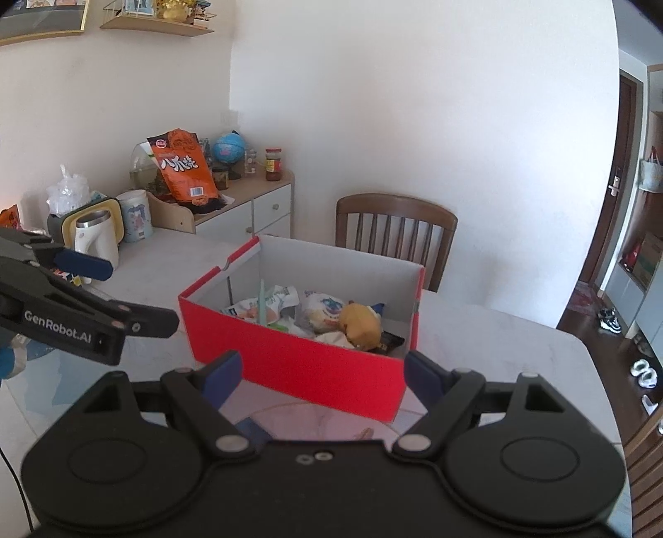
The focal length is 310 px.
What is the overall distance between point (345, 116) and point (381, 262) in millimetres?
840

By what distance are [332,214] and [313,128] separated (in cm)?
36.9

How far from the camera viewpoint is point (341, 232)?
44.77 inches

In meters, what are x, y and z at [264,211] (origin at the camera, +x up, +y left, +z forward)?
(0.266, 0.223, 1.101)

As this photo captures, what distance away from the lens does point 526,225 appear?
0.972 metres

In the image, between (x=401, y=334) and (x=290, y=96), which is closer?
(x=401, y=334)

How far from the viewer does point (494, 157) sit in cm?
91.1

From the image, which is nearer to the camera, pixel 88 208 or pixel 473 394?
pixel 473 394

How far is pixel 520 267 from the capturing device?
1053 mm

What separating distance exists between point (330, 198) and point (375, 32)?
70.9cm

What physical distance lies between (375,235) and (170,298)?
2.737ft

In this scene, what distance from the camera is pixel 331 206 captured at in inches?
49.23

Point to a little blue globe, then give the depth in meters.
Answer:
(228, 149), 1.143 meters

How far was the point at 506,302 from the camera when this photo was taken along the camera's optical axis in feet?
3.749

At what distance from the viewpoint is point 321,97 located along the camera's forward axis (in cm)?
103.5

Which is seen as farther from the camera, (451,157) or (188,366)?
(451,157)

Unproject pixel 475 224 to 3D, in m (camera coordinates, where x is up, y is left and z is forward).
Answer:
(0.225, -0.570, 1.055)

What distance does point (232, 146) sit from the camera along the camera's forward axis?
1.147 metres
